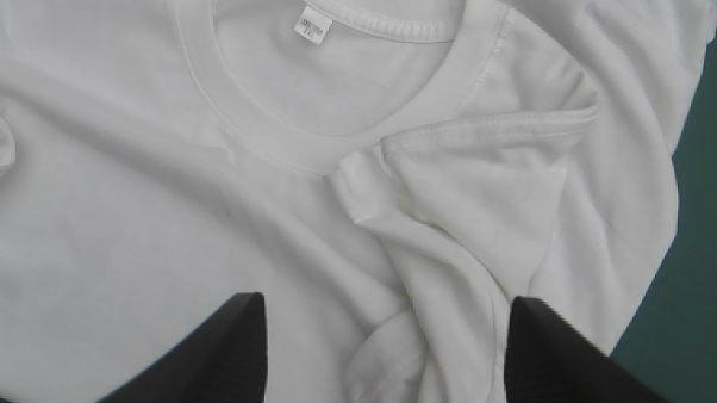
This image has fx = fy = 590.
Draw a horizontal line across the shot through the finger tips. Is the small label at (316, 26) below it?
Nope.
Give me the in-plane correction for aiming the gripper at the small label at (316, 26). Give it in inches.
The alignment correction needed for the small label at (316, 26) in the end effector's frame is 1.4 inches to the left and 1.6 inches up.
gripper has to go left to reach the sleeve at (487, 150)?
nope
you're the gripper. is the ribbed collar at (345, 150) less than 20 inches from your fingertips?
yep
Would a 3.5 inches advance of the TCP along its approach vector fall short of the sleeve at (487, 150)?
yep
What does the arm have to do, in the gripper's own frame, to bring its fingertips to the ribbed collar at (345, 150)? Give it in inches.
Using the gripper's own axes, the move from the fingertips to the ribbed collar at (345, 150) is 0.8 inches to the left, 0.8 inches down and 7.7 inches forward.
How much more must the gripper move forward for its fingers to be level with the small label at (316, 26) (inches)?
The approach-axis offset between the TCP and the small label at (316, 26) is 8.6 inches.
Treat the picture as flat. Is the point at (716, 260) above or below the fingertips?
The point at (716, 260) appears above the fingertips in the picture.
